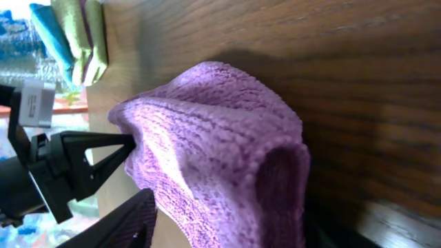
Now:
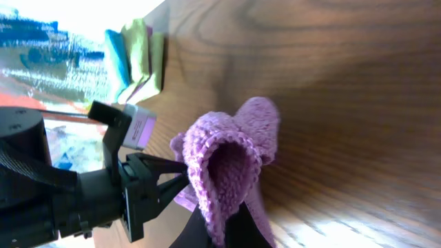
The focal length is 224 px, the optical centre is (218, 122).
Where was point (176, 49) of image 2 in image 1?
[110, 14]
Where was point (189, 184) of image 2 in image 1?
[130, 155]
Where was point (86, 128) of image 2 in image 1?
[72, 118]
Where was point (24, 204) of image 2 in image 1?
out of view
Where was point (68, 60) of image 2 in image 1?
[34, 52]
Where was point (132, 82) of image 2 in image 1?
[75, 59]
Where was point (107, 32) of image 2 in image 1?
[32, 6]
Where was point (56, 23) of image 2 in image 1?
[9, 12]
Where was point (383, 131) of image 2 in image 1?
[256, 47]
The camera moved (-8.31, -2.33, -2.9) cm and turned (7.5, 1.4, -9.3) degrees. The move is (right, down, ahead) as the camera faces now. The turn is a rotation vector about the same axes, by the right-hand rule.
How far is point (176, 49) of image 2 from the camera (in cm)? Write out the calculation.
Match in image 1: (110, 14)
Lens distortion: small
Without the rotation = (110, 14) rotated by (-7.5, -1.4, 9.3) degrees = (125, 32)
Disparity in x = 125 − 176 = -51 px
Pixels from centre = 125 − 218 = -93 px
Depth = (focal length × move right − pixels from centre × move ahead) / disparity = (224 × (-8.31) − (-93) × (-2.9)) / (-51) = (-1861.44 − 269.7) / (-51) = -2131.14 / (-51) = 41.8 cm
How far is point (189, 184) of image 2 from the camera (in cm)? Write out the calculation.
Match in image 1: (130, 155)
Lens distortion: small
Without the rotation = (130, 155) rotated by (-7.5, -1.4, 9.3) degrees = (115, 170)
Disparity in x = 115 − 189 = -74 px
Pixels from centre = 115 − 218 = -103 px
Depth = (focal length × move right − pixels from centre × move ahead) / disparity = (224 × (-8.31) − (-103) × (-2.9)) / (-74) = (-1861.44 − 298.7) / (-74) = -2160.14 / (-74) = 29.2 cm
